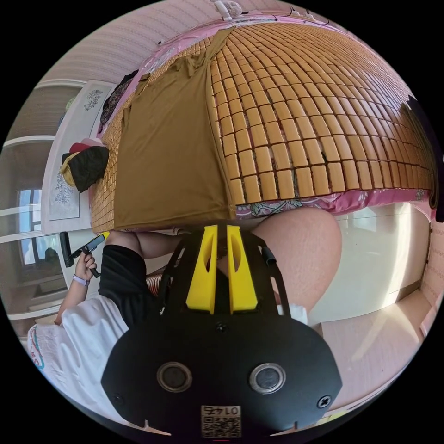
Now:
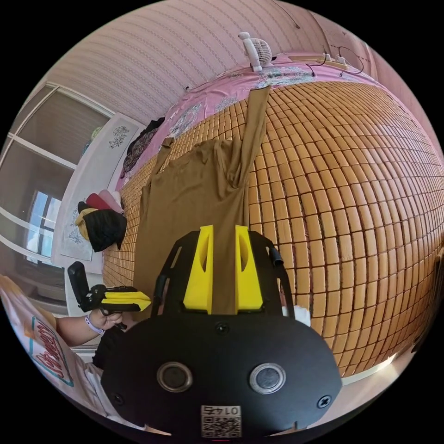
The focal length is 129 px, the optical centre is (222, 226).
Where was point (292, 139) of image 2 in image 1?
[244, 42]
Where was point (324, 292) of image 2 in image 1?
[277, 87]
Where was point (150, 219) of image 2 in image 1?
[131, 125]
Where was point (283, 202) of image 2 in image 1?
[235, 62]
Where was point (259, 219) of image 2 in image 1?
[218, 72]
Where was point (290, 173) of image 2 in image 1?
[240, 52]
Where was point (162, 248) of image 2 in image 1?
[141, 133]
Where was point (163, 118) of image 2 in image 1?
[137, 70]
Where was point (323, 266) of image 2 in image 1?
[270, 76]
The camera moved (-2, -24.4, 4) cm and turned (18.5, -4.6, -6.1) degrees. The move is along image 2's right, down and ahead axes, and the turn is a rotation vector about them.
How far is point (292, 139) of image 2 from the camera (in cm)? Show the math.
In image 1: (244, 42)
Lens distortion: too large to triangulate
Estimated depth ≈ 20.3 cm
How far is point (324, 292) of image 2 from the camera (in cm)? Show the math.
In image 1: (277, 87)
Lens distortion: too large to triangulate
Estimated depth ≈ 12.8 cm
